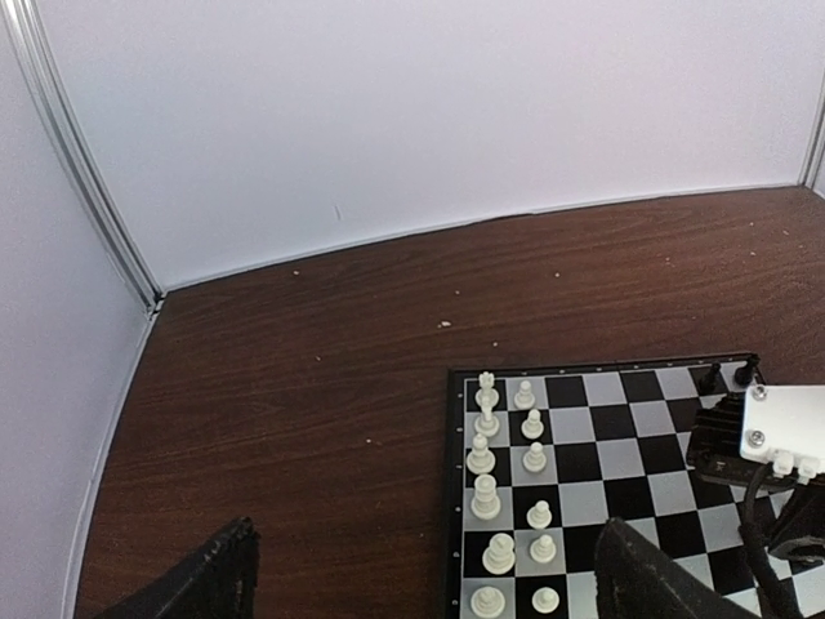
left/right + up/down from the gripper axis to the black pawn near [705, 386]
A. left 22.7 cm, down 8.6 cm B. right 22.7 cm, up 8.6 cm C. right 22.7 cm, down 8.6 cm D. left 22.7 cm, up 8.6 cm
C
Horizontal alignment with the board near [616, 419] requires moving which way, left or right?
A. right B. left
A
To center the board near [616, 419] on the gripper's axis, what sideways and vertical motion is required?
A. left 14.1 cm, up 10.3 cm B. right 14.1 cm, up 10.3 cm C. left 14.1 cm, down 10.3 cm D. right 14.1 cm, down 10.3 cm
D
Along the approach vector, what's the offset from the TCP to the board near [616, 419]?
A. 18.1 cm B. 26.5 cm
A
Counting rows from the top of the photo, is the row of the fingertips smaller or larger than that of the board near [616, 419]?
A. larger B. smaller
A
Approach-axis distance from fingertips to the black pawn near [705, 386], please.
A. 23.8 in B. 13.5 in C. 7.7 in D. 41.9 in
C
